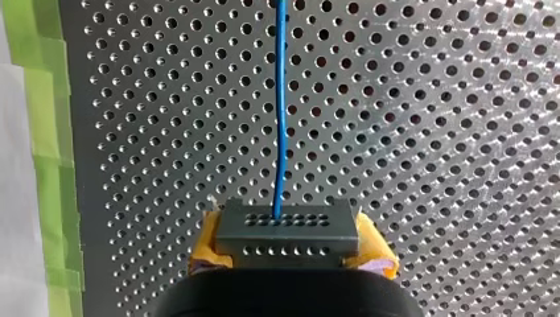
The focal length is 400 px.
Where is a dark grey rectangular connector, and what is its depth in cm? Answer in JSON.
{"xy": [304, 241], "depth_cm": 11.2}
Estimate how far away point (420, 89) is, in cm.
31.4
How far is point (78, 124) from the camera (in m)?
0.36
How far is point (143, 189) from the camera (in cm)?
37.6
